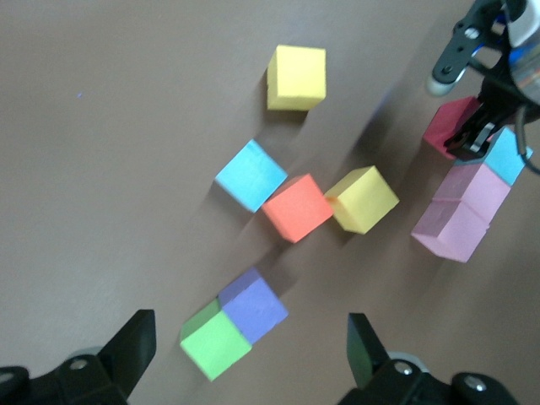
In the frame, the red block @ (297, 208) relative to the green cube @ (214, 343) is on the right.
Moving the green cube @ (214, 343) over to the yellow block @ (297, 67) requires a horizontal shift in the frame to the right.
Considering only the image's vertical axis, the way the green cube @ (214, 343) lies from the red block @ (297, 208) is down.
